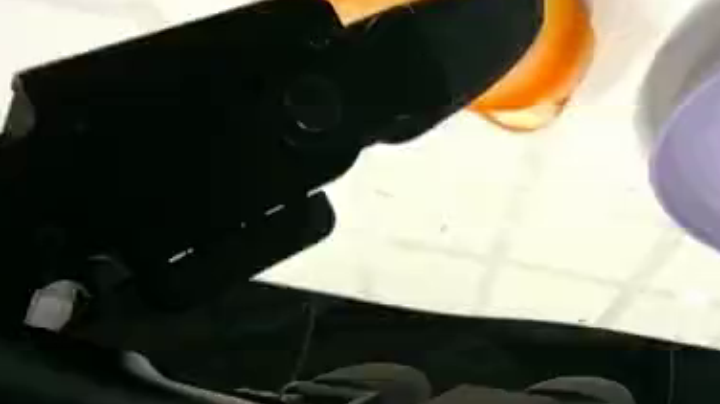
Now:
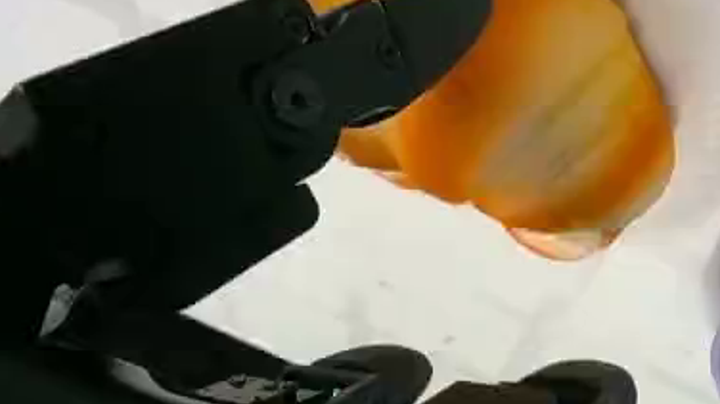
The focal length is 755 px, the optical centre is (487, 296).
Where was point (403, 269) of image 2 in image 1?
[399, 174]
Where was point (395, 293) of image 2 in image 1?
[394, 198]
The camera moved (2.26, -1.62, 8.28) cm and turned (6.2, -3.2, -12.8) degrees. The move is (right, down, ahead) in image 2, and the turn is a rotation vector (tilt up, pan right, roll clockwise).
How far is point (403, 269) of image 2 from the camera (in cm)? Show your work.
Same point in image 1: (399, 174)
Lens distortion: small
With the camera's turn undone = (399, 174) rotated by (-6.2, 3.2, 12.8) degrees = (462, 245)
Parallax in x = 462 − 403 = 59 px
Pixels from centre = 462 − 487 = -25 px
Depth = (focal length × move right − pixels from centre × move ahead) ÷ parallax = (755 × 2.26 − (-25) × 8.28) ÷ 59 = (1706.3 − (-207)) ÷ 59 = 1913.3 ÷ 59 = 32.4 cm
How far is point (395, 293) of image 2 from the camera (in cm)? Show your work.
Same point in image 1: (394, 198)
Lens distortion: small
With the camera's turn undone = (394, 198) rotated by (-6.2, 3.2, 12.8) degrees = (452, 267)
Parallax in x = 452 − 395 = 57 px
Pixels from centre = 452 − 487 = -35 px
Depth = (focal length × move right − pixels from centre × move ahead) ÷ parallax = (755 × 2.26 − (-35) × 8.28) ÷ 57 = (1706.3 − (-289.8)) ÷ 57 = 1996.1 ÷ 57 = 35.0 cm
